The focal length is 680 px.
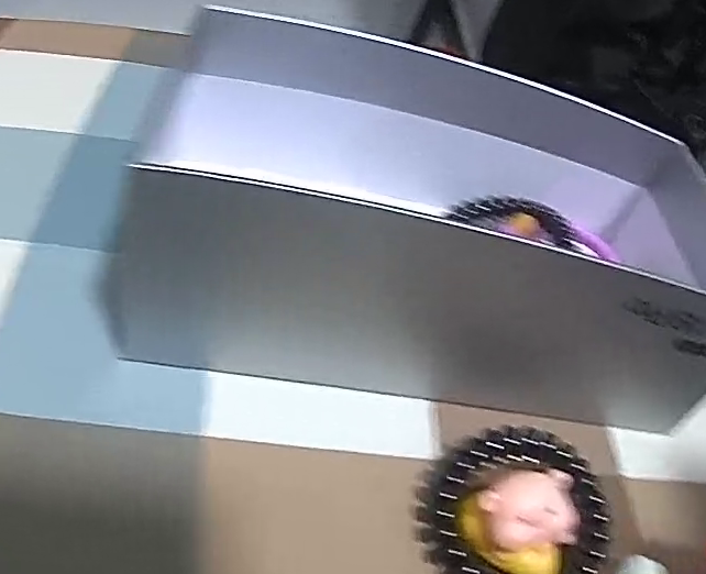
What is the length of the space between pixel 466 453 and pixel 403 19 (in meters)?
1.53

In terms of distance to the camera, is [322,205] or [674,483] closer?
[322,205]

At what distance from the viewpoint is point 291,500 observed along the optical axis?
0.16 meters

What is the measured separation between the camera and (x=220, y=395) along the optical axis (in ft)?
0.57

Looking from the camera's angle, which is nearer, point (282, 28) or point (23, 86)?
point (282, 28)

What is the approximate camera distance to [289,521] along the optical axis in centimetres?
15.4

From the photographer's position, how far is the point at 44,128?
0.776 ft

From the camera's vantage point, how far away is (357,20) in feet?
4.78

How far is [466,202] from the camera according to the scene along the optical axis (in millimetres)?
254

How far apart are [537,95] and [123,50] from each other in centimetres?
18.5

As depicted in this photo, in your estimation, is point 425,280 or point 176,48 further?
point 176,48

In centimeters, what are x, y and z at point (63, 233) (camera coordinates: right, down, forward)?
(-9.1, -2.0, 20.1)

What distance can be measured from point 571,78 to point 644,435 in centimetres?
38.7

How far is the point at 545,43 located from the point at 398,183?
0.35 meters

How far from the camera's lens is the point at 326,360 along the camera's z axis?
179 mm

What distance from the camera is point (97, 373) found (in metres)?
0.17

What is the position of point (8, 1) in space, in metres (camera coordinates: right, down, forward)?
(-0.697, -0.617, 1.170)

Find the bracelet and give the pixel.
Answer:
(513, 523)
